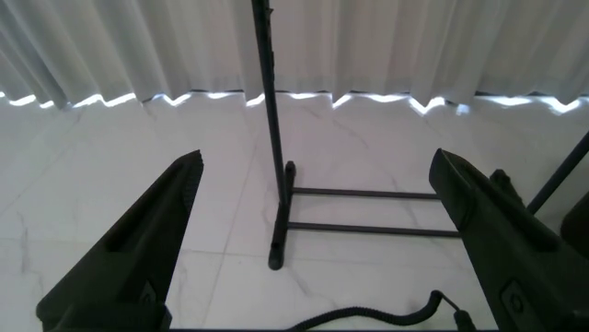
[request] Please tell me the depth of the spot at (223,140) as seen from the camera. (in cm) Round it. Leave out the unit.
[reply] 123
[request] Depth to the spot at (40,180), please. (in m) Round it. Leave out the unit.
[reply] 1.10
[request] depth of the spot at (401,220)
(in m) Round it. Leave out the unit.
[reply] 0.91
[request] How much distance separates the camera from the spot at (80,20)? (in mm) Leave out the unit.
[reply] 1239
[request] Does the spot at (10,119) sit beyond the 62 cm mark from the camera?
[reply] Yes
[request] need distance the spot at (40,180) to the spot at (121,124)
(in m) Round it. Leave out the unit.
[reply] 0.38
